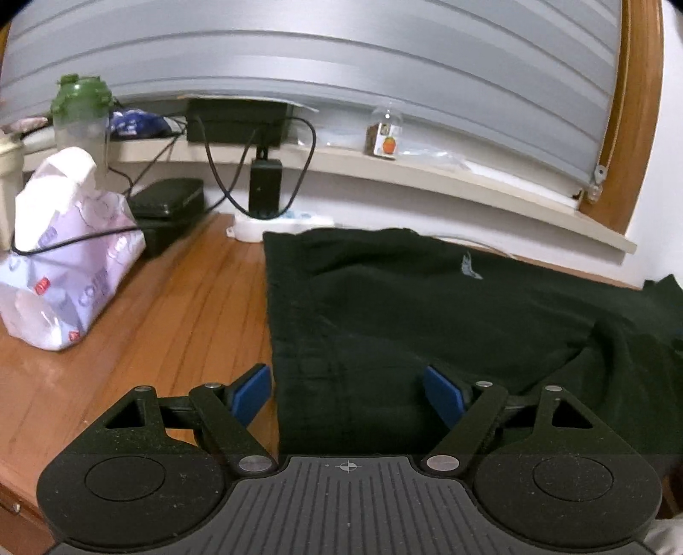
What's the camera depth reading for the point at (240, 314) in millimetres? Just the number.
257

Camera-wise, the point at (256, 360) or the point at (342, 18), which is closer?
point at (256, 360)

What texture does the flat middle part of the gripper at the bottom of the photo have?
It is covered with narrow parallel ridges.

how far behind the point at (281, 169), depth-wise, is the point at (381, 209) in millimetres? Just the number.
116

Estimate depth: the black charger located at (266, 188). In millimetres, please. Just the number.
354

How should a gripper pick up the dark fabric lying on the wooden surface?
Pinch a fold or edge of the fabric and lift it slowly so it doesn't drag other things along.

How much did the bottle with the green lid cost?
The photo can't tell its price.

